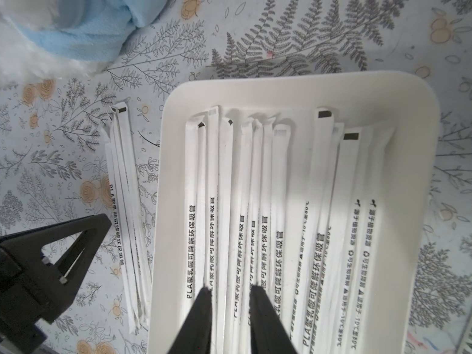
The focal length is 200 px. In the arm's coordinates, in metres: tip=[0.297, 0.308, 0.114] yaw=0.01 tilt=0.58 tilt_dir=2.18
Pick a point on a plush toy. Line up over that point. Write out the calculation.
Plush toy: pixel (10, 42)
Spot straight below the gripper: (267, 245)
Gap right in the image ≈ -0.206 m
Gap up in the image ≈ 0.160 m
Image right, in the arm's axes = (cos(yaw), sin(yaw)) = (cos(0.01), sin(0.01)) = (1.000, 0.010)
Image up, in the arm's axes = (-sin(yaw), cos(yaw)) = (-0.010, 1.000)
Move = gap right · image right + gap up · image up = -0.206 · (1.000, 0.010) + 0.160 · (-0.010, 1.000) = (-0.208, 0.158) m
Target = tip + move = (0.297, 0.308) + (-0.208, 0.158) = (0.089, 0.466) m
Distance to move = √((-0.208)² + 0.158²) = 0.261 m
Lined up to begin with (within 0.02 m)? 0.261 ≥ 0.02, so no
